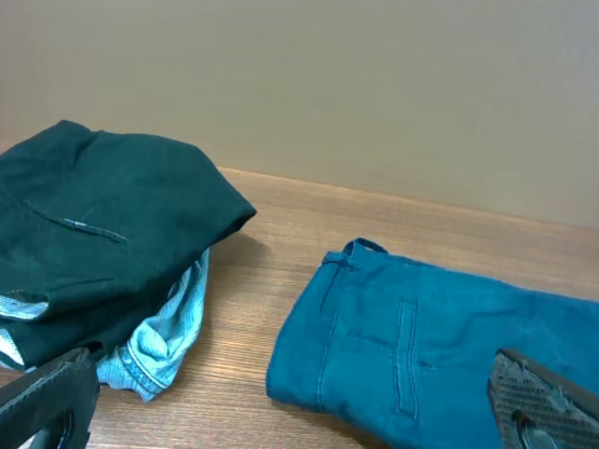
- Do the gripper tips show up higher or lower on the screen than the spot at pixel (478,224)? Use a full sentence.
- The gripper tips are lower in the 2D image.
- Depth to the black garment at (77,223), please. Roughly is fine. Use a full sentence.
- The camera's distance to the black garment at (77,223) comes out to 326 millimeters.
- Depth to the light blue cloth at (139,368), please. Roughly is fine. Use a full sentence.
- The camera's distance to the light blue cloth at (139,368) comes out to 253 millimeters.
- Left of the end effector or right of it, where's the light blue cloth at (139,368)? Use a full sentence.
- From the hand's current position, the light blue cloth at (139,368) is to the left.
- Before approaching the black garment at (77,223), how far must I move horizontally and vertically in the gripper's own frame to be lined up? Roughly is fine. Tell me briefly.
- You'd move 176 millimeters left and 70 millimeters down.
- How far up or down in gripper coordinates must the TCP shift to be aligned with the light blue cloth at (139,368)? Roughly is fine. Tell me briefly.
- It's 120 millimeters down.
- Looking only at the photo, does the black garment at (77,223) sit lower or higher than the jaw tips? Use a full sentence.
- The black garment at (77,223) is higher in the photo.
